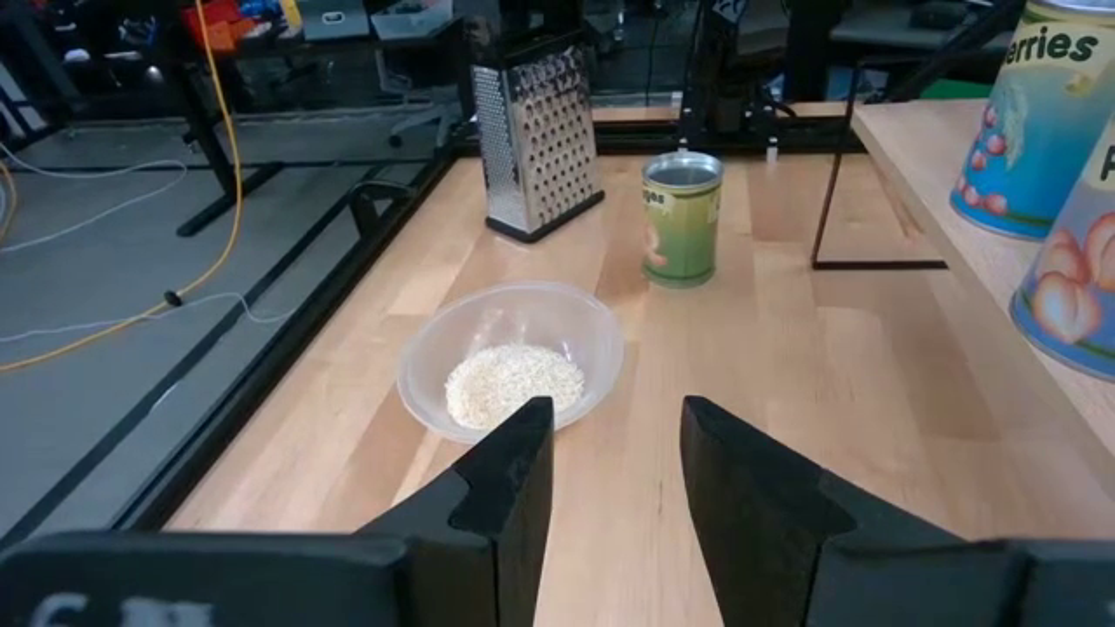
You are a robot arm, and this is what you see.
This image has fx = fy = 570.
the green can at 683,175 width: 5.8 cm
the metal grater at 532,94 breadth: 12.1 cm
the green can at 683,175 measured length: 11.7 cm
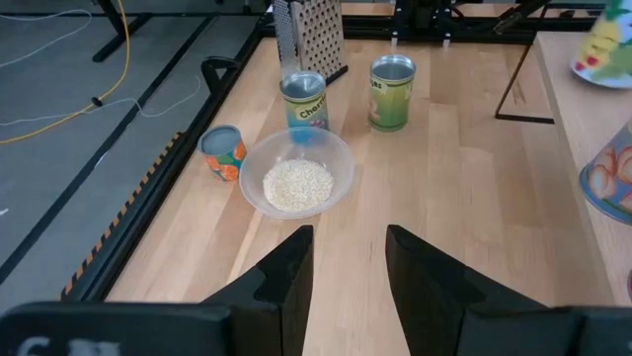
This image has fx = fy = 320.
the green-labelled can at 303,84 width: 5.8 cm
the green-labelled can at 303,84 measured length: 8.1 cm
